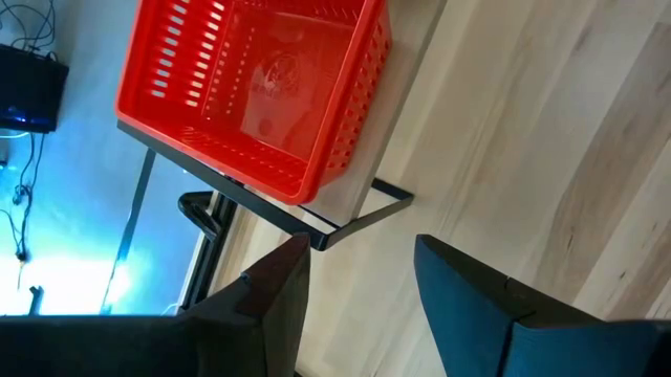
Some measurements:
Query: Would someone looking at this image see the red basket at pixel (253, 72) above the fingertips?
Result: Yes.
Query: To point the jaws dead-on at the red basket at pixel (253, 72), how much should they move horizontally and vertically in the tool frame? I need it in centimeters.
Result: Move 7 centimeters left and 5 centimeters up.
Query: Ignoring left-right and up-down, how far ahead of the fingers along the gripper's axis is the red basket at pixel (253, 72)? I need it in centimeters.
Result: Approx. 16 centimeters.
